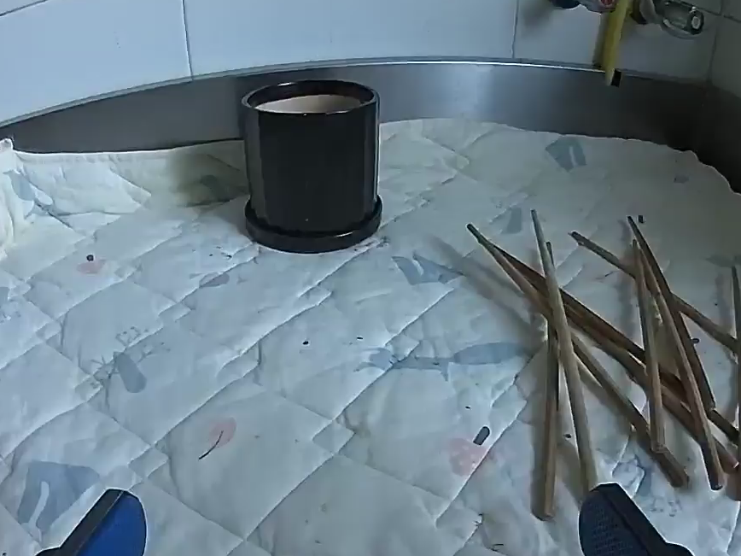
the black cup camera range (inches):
13.5
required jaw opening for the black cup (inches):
3.8
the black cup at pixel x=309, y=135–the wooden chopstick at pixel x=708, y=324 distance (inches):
12.5
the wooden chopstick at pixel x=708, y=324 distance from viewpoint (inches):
12.7
